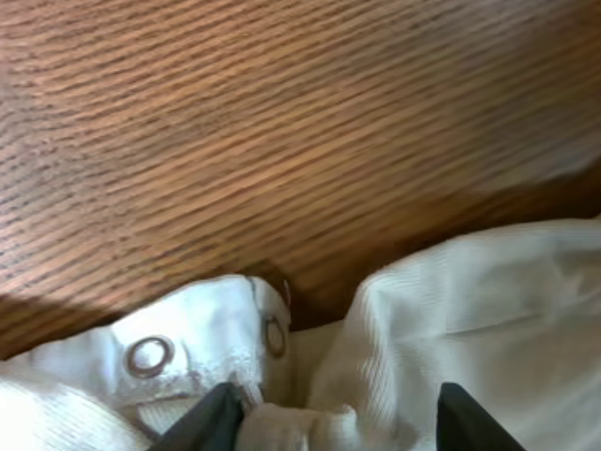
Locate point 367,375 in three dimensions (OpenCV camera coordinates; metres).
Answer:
(0.016, 0.035, 0.120)

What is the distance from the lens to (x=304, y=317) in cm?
12.6

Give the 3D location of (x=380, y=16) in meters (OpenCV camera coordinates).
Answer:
(0.018, -0.047, 0.116)

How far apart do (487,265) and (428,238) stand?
16 millimetres

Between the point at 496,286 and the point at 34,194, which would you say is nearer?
the point at 34,194

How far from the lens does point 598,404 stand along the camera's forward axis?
147 mm

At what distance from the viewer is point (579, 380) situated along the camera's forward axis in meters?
0.140

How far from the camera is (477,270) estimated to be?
12.6cm

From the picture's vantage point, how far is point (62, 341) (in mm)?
116

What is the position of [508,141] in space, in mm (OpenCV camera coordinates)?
(52, -21, 128)

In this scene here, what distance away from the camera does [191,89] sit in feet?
0.365

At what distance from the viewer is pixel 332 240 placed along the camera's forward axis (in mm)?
124

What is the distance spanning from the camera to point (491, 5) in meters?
0.120

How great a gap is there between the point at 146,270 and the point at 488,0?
0.327ft

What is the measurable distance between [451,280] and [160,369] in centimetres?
7.0

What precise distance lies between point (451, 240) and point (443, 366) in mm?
33

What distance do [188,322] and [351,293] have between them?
1.52 inches

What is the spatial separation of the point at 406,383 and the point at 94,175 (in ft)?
0.284

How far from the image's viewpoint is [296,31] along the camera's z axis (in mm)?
113
